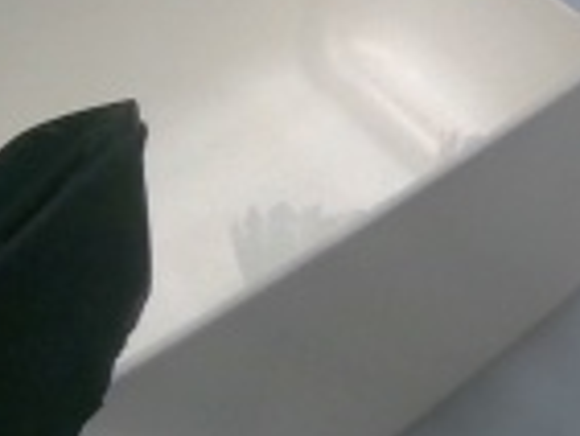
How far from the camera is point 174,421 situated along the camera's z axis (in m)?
0.20

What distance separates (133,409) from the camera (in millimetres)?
180

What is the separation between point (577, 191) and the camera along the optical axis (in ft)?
0.80

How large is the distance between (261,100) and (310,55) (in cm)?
3.0

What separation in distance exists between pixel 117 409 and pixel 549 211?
12.6cm

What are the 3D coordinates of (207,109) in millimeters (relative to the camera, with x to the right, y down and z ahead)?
(-34, -47, 390)

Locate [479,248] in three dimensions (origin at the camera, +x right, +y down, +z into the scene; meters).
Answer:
(0.049, 0.008, 0.228)

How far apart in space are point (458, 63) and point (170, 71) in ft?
0.39

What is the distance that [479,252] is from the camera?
0.23 metres

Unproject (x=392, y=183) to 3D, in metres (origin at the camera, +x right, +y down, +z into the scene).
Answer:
(0.043, -0.015, 0.365)

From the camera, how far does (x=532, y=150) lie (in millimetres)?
205

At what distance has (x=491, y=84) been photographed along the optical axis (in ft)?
1.15

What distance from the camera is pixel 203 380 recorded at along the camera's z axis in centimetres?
18.9

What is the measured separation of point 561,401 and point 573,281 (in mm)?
40

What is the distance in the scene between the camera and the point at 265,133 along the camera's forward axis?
387mm

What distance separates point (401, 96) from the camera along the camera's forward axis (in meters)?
0.38
